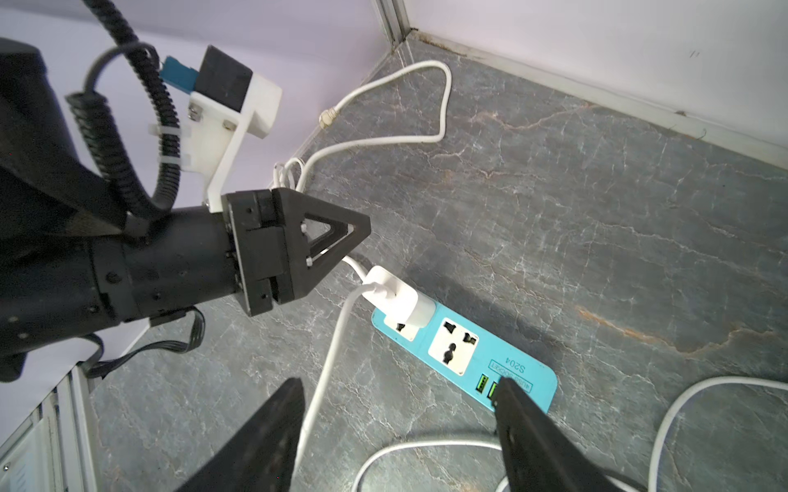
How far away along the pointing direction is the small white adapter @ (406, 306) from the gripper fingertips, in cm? 11
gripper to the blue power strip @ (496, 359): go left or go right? right
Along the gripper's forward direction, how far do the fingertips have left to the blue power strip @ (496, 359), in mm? 93
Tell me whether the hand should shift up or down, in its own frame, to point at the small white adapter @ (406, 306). down
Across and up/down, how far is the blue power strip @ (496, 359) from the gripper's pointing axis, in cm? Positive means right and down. 8, 9
